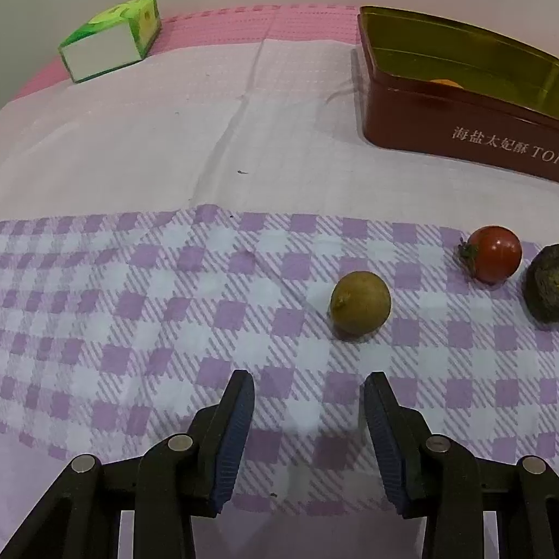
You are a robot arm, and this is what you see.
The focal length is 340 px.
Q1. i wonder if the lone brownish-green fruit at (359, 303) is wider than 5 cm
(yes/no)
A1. No.

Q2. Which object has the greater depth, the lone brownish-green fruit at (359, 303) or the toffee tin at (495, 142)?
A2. The toffee tin.

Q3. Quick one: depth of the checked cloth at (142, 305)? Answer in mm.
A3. 143 mm.

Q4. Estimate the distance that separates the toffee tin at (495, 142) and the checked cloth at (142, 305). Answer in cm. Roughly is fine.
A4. 22 cm.

